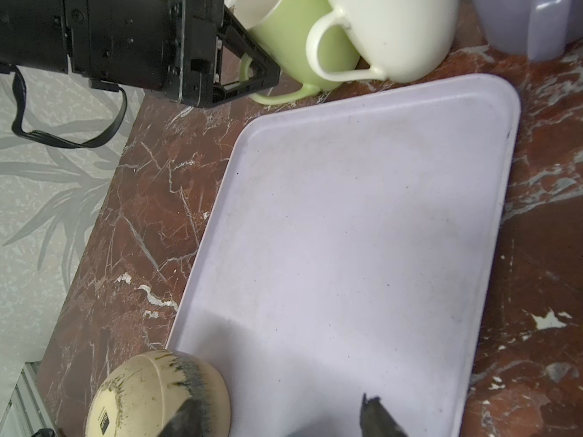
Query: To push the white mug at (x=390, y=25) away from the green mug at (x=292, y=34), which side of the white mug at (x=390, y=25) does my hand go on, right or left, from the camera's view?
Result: left
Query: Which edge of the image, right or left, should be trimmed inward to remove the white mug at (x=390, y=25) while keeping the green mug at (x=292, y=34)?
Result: right
